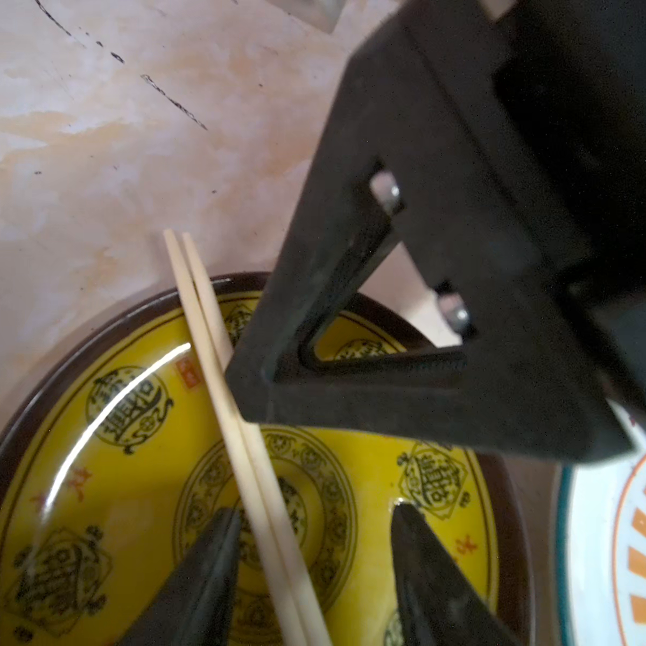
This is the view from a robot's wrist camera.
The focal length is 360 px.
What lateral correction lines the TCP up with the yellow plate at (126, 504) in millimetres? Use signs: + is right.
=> -54
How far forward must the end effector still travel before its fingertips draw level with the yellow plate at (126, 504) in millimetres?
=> 9
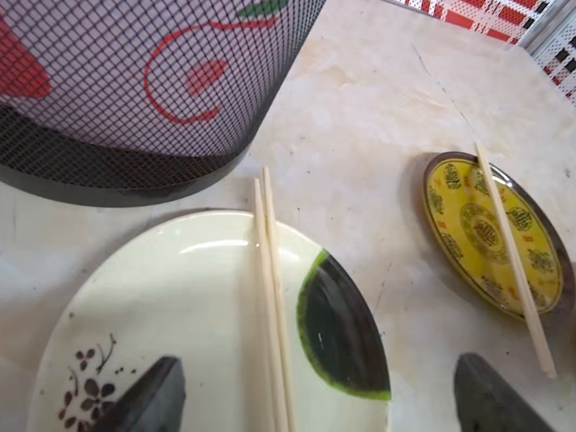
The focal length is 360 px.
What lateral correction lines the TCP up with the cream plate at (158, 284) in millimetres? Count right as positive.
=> -76
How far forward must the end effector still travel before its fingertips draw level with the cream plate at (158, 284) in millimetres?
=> 70
